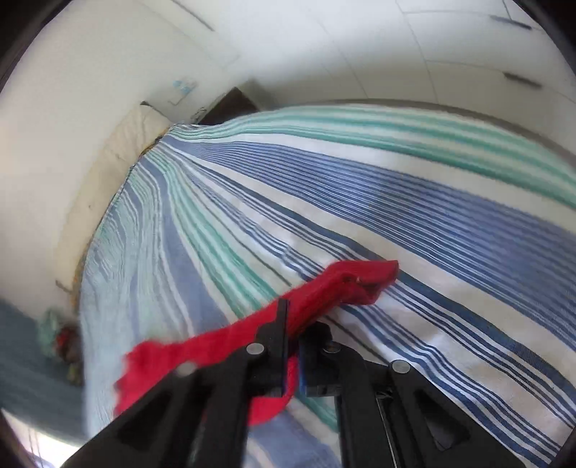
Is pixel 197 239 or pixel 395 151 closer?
pixel 395 151

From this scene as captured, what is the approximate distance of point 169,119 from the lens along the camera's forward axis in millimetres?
1310

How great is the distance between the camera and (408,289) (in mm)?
139

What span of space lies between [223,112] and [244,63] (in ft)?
1.357

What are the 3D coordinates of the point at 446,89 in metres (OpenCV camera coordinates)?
(0.643, -0.646, 0.574)

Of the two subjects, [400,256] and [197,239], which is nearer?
[400,256]

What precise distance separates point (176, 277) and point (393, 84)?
1.119 metres

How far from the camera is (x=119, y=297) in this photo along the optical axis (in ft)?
2.266

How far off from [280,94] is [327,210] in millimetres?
1518

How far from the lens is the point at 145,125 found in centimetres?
110.4

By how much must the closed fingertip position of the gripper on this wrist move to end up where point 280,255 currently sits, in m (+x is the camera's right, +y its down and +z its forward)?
(-0.011, -0.026, 0.097)

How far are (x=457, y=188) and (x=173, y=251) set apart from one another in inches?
18.35

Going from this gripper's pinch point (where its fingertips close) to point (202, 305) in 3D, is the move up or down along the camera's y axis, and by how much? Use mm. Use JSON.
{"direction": "down", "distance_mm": 47}

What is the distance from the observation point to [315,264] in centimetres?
19.7

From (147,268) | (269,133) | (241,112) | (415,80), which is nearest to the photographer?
(269,133)

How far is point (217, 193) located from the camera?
379 millimetres

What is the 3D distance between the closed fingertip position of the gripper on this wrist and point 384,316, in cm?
6.9

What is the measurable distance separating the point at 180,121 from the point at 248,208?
1.614 metres

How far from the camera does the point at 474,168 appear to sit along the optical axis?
11.9cm

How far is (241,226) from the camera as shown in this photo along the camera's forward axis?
29.0 centimetres

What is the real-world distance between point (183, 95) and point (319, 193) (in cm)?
175.6

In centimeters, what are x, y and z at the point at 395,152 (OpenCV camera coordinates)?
(9.3, -8.2, 16.9)

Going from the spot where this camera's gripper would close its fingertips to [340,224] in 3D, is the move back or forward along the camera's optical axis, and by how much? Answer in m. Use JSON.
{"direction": "forward", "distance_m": 0.064}

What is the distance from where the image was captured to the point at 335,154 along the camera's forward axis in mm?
215

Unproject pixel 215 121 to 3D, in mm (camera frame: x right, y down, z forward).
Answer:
(-500, -818, 1244)

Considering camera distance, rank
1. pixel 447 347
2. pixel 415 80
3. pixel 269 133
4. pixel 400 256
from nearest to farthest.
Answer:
pixel 447 347, pixel 400 256, pixel 269 133, pixel 415 80

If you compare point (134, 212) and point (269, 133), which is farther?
point (134, 212)
